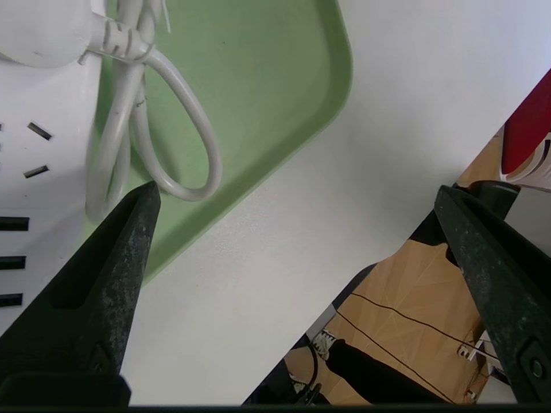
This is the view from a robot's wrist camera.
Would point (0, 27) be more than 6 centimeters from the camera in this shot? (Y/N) Y
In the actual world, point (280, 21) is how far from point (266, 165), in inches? 3.2
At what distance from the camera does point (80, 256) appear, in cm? 8.6
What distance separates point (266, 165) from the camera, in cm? 22.4
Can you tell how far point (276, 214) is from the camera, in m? 0.244
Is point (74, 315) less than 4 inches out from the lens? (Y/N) Y
